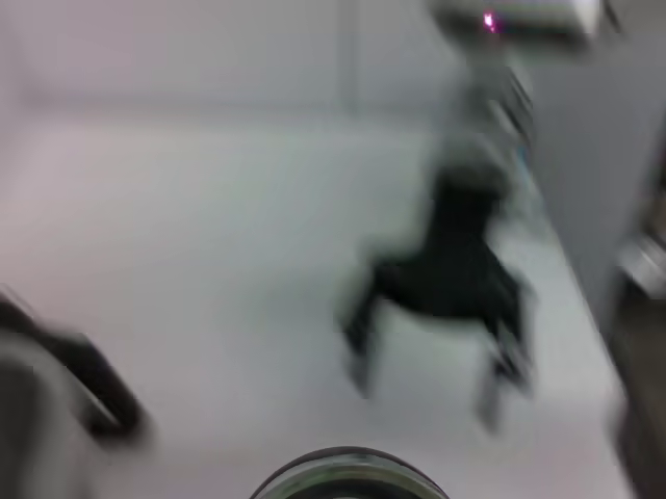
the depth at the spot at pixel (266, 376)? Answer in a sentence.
I'd estimate 20.7 in.

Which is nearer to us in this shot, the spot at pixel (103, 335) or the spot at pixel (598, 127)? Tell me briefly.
Closer: the spot at pixel (103, 335)

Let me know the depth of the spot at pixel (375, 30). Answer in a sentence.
The camera is 28.6 in from the spot at pixel (375, 30).

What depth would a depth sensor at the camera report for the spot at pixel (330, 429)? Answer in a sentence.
The camera is 19.1 in from the spot at pixel (330, 429).

